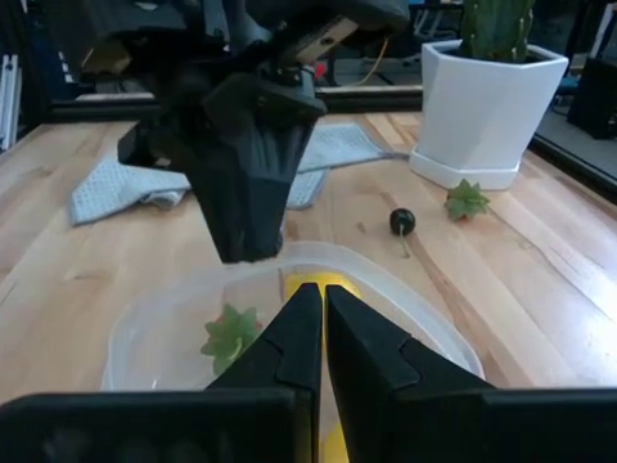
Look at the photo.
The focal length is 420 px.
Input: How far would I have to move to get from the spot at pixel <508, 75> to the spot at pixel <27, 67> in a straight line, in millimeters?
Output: 659 mm
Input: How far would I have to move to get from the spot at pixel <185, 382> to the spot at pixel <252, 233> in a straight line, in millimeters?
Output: 118 mm
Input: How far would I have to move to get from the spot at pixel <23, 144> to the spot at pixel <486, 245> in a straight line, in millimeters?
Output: 617 mm
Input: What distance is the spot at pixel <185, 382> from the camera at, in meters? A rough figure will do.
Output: 0.25 m
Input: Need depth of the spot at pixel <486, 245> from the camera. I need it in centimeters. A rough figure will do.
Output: 39 cm
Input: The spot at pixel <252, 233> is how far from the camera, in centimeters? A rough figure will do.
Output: 19 cm
